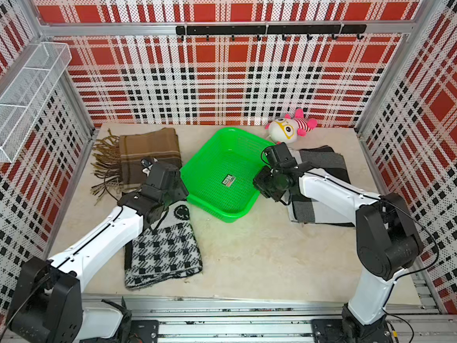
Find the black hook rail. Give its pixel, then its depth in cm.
(232, 30), 89.4 cm
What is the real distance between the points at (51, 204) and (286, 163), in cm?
80.7
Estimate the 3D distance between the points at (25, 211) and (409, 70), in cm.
132.8
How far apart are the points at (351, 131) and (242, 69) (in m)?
0.561
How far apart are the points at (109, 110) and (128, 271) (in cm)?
68.6
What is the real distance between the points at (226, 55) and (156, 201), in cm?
61.7
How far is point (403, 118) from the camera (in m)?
1.009
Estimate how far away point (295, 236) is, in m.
0.941
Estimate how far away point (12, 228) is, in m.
0.804
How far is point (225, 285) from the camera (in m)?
0.831
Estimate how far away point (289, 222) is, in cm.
96.0
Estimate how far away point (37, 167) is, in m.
0.925
